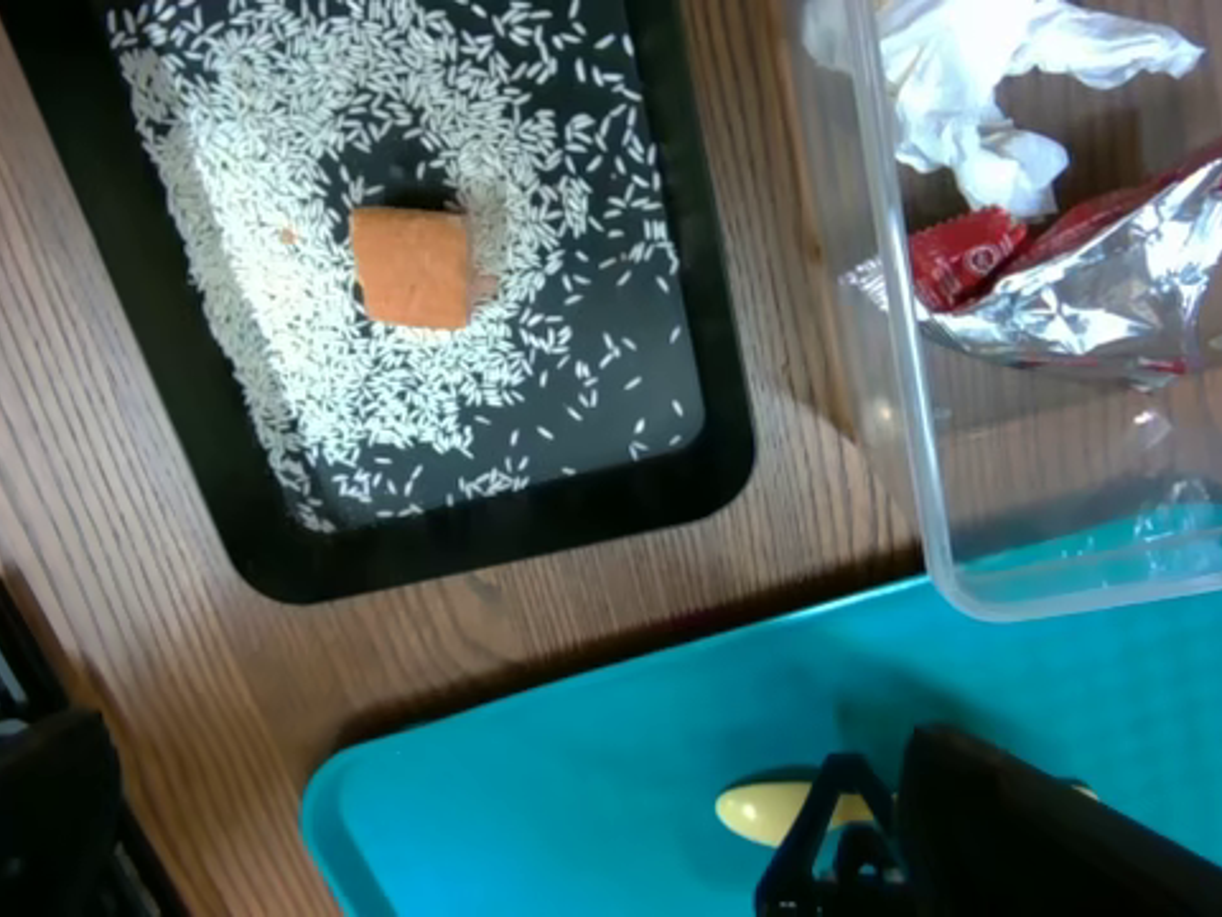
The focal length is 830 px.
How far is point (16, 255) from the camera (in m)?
0.30
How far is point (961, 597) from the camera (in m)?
0.22
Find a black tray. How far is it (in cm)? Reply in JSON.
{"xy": [686, 485], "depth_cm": 30.0}
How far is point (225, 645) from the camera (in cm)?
35.5
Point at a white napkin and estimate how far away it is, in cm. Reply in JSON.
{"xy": [983, 85], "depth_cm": 22.4}
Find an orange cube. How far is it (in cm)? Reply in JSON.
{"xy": [411, 266], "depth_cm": 26.7}
